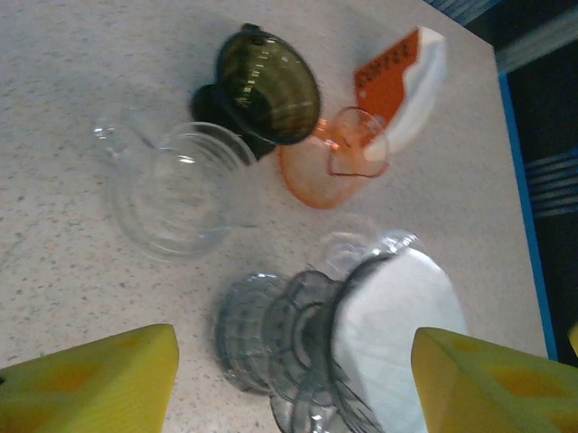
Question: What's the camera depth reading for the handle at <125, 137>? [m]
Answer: 0.307

